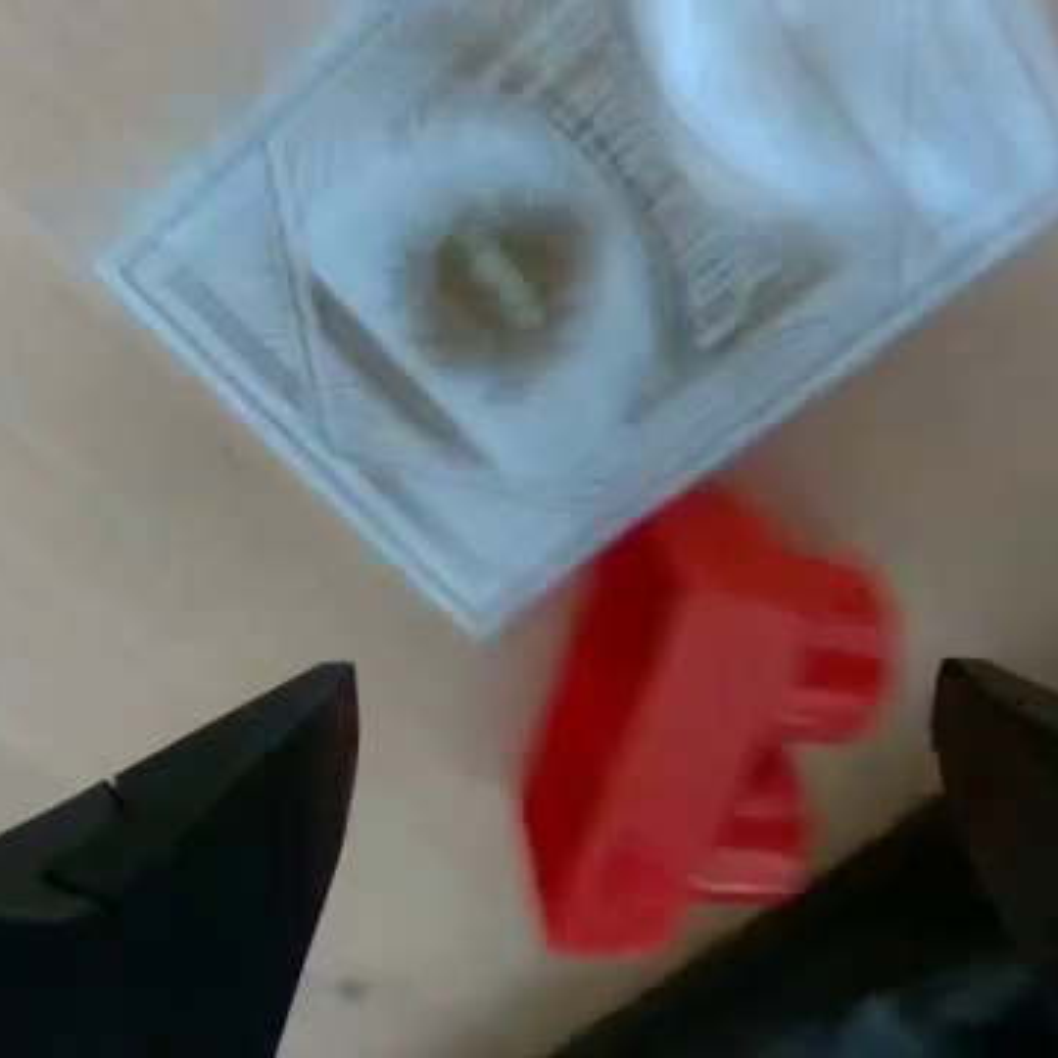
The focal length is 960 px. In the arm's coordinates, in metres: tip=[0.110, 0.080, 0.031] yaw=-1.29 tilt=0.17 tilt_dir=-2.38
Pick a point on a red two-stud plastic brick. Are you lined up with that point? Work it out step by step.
Red two-stud plastic brick: pixel (733, 630)
Spot straight below the gripper: (602, 531)
Gap right in the image ≈ 0.015 m
Gap up in the image ≈ -0.005 m
Image right, in the arm's axes = (cos(yaw), sin(yaw)) = (cos(-1.29), sin(-1.29)) = (0.277, -0.961)
Image up, in the arm's axes = (-sin(yaw), cos(yaw)) = (0.961, 0.277)
Move = gap right * image right + gap up * image up = 0.015 * (0.277, -0.961) + (-0.005) * (0.961, 0.277) = (-0.001, -0.016) m
New position = tip + move = (0.110, 0.080) + (-0.001, -0.016) = (0.109, 0.064) m
Distance to move = sqrt((-0.001)^2 + (-0.016)^2) = 0.016 m
Lined up (within 0.02 m)? 0.016 < 0.02, so yes
